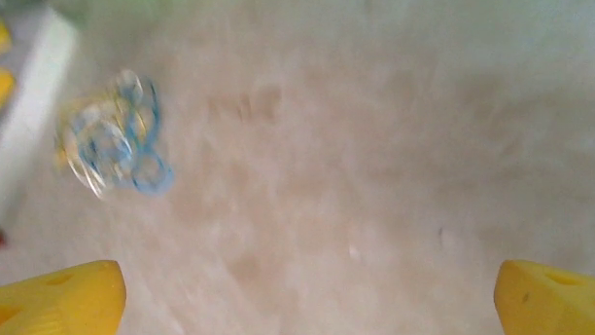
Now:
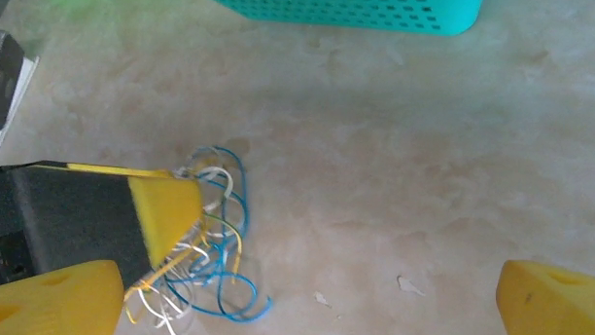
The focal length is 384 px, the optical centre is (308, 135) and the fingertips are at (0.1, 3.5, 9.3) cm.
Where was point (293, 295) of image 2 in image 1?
[322, 250]
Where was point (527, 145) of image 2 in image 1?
out of view
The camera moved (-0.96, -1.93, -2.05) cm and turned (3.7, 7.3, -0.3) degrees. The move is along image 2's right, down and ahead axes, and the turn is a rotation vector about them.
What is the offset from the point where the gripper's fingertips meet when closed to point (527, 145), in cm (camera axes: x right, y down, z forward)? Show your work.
In image 1: out of view, so can't triangulate
Depth by eye ≈ 21.1 cm
Right of the camera ≈ 12.2 cm
Down from the camera ≈ 0.6 cm
Offset = (right, down, depth) - fingertips = (12.2, 0.6, 21.1) - (0.1, 3.5, 9.3) = (12.1, -2.9, 11.8) cm
Between the fingers? no
